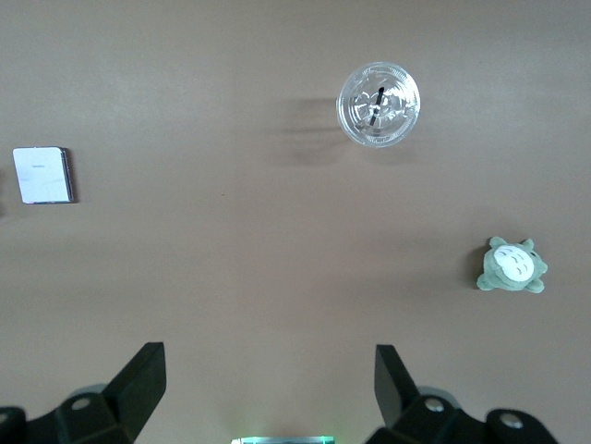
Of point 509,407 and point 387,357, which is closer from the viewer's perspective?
point 387,357

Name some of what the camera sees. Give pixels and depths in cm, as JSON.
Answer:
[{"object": "phone", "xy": [42, 175], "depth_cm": 54.5}]

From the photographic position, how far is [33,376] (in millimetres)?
630

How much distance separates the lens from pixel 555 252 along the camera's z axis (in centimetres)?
61.7

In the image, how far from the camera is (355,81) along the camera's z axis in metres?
0.419

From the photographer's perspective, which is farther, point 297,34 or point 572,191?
point 572,191

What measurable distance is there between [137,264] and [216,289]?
5.44 inches

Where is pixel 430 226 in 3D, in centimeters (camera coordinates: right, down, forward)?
(22.4, 0.5, 60.1)

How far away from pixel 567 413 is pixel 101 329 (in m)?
0.881

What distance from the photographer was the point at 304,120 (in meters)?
0.560

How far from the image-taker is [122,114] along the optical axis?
0.548 metres

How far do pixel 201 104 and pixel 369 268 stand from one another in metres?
0.382

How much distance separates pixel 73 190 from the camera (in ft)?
1.861

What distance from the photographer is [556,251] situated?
617 millimetres

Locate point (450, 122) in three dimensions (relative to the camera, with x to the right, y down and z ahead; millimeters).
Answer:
(243, -161, 568)

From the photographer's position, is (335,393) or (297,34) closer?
(297,34)

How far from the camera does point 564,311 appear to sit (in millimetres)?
640

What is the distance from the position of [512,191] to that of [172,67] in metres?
0.581
